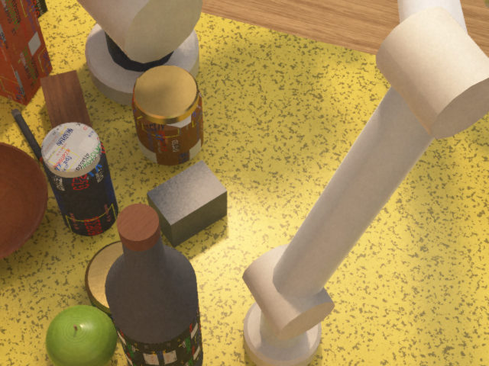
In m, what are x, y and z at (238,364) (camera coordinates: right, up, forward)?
(-0.006, -0.184, 0.864)

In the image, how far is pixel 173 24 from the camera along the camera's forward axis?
931 mm

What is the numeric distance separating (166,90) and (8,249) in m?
0.237

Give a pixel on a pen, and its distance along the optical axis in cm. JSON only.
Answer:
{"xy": [27, 134], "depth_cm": 98.6}

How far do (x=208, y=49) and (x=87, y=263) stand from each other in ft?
1.037

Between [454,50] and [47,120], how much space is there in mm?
594

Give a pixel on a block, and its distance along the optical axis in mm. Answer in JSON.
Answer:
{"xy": [189, 203], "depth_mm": 892}

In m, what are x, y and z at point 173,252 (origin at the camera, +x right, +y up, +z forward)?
(-0.057, -0.056, 0.689)

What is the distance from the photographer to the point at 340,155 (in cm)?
98.9

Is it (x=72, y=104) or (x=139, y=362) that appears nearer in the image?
(x=139, y=362)

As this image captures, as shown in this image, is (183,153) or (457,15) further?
(183,153)

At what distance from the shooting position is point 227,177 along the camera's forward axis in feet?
3.189

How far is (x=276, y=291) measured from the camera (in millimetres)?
742

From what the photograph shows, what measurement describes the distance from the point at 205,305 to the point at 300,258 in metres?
0.222

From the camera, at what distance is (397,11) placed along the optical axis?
2.004 meters

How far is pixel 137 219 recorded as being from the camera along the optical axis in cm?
60.7

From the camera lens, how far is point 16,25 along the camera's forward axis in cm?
92.4

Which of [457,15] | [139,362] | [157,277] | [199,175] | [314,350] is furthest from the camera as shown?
[199,175]

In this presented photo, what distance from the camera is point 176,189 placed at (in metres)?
0.900
